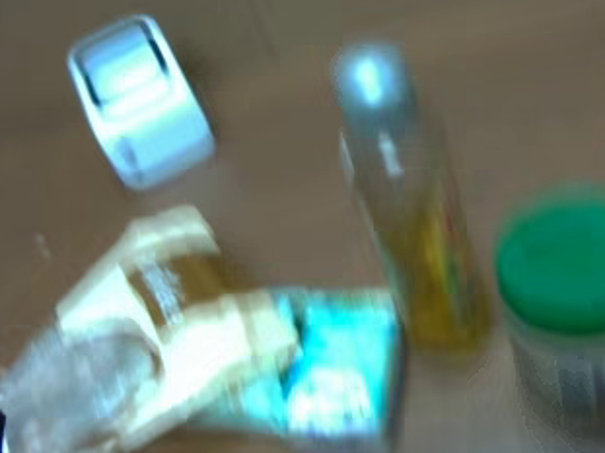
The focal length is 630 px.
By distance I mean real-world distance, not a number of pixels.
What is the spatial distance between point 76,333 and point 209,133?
0.787 feet

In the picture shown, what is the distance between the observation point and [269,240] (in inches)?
17.85

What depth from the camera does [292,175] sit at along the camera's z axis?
19.58 inches

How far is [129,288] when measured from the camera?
1.225 feet

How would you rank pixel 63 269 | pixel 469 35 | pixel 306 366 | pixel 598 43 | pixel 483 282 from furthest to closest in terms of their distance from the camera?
pixel 469 35 > pixel 63 269 > pixel 598 43 > pixel 483 282 > pixel 306 366

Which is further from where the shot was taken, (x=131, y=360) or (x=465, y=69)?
(x=465, y=69)

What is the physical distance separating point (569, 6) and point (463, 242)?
344 mm

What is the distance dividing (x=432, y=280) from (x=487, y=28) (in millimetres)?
344

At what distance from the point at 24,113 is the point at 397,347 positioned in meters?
0.584

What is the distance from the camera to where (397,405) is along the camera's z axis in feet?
1.070

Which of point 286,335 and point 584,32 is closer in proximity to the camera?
point 286,335

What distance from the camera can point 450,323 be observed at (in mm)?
316

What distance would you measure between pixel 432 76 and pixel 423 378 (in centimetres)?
28.8

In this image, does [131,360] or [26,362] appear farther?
[26,362]

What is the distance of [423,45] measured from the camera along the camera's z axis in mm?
568

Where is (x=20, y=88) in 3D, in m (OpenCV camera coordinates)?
(-0.314, -0.155, 0.715)

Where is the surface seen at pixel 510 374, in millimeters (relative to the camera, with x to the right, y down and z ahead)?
(105, 74, 315)

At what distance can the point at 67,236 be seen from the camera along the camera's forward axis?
552mm

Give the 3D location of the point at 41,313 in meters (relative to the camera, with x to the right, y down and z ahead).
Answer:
(-0.195, 0.065, 0.487)

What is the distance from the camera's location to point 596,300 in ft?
0.761

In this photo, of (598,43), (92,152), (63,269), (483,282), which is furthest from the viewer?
(92,152)

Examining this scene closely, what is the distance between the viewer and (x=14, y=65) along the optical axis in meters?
0.694

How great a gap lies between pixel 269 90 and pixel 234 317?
321 mm
